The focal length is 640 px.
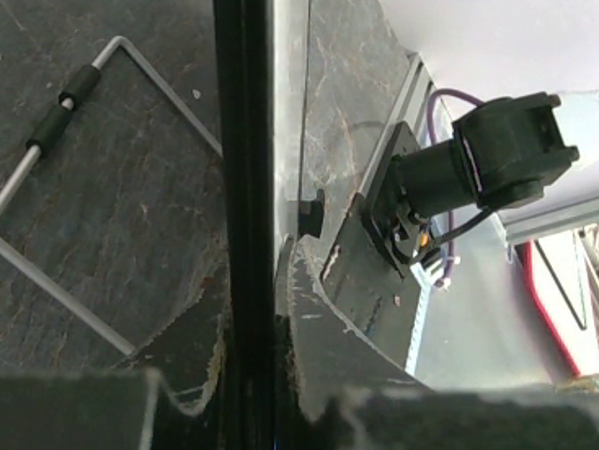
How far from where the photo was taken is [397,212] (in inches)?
22.48

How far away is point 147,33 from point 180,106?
4.6 cm

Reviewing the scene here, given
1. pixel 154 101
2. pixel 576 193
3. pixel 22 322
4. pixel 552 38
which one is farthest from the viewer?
pixel 576 193

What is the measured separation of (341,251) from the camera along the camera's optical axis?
0.48 meters

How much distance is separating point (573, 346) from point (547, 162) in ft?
1.89

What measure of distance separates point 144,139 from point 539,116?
339 mm

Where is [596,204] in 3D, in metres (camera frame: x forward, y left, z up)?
(0.876, -0.399, 0.029)

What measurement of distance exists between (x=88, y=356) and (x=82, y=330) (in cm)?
1.1

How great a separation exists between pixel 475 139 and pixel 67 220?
373 millimetres

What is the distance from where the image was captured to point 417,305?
1.853ft

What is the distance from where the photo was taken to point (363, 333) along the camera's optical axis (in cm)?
46.8

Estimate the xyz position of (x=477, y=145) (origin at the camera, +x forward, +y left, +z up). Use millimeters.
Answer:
(539, -149, 67)

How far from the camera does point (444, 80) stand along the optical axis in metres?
0.85

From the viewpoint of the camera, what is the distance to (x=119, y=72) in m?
0.32

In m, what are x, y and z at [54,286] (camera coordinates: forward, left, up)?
(0.254, 0.098, -0.024)

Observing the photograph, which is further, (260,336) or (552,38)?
(552,38)

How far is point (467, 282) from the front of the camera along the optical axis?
71.6cm

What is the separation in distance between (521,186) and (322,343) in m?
0.47

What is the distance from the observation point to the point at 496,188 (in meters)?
0.53

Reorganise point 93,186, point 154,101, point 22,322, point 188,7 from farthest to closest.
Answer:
point 188,7, point 154,101, point 93,186, point 22,322

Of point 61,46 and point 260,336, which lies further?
point 61,46

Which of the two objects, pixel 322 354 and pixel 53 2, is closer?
pixel 322 354

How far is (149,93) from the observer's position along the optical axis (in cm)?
34.1
